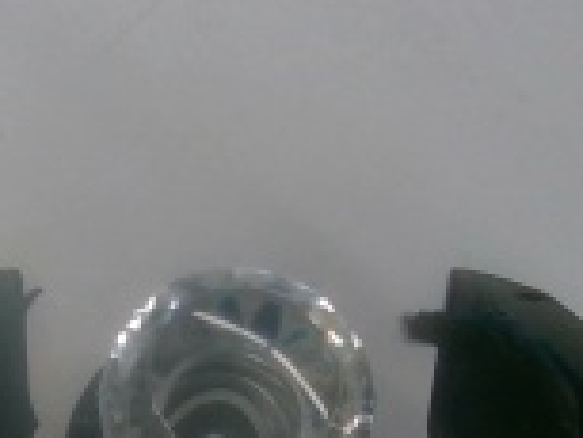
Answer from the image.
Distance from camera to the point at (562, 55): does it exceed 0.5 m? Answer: No.
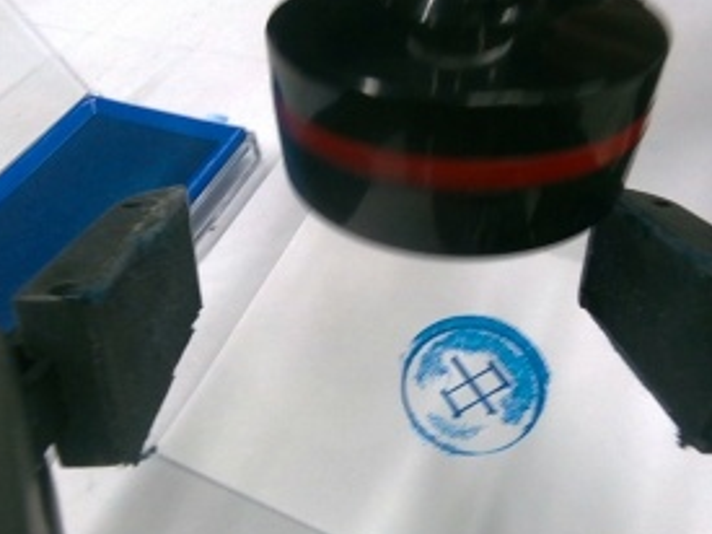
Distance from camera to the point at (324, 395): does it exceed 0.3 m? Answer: No.
